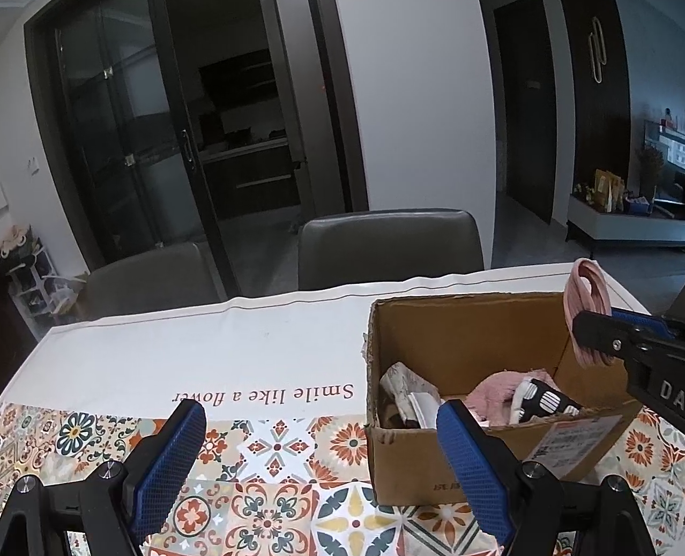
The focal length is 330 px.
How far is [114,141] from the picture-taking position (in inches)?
49.01

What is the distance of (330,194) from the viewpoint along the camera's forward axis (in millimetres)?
1488

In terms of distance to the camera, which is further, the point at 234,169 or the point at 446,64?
the point at 234,169

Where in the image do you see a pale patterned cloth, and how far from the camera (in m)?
[406, 384], 0.280 m

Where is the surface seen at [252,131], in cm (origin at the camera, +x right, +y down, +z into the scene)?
(-91.9, -157.0, 315.3)

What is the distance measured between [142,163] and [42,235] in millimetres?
820

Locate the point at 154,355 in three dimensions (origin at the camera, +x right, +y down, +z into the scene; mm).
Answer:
(-335, 132, 509)

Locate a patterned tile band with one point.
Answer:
(272, 491)

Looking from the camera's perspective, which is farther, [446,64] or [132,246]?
[132,246]

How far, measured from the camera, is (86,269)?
1.445 m

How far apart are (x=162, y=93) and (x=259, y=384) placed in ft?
4.663

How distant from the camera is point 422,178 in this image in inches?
51.70

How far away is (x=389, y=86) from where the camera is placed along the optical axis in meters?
1.117

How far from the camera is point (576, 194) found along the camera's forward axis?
196.5 centimetres

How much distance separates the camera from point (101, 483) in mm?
54

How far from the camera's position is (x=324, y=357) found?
0.464 m

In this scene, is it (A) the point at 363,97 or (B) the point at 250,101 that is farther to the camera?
(B) the point at 250,101

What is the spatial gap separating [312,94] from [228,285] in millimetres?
1045

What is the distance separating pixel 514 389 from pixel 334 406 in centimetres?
21.6
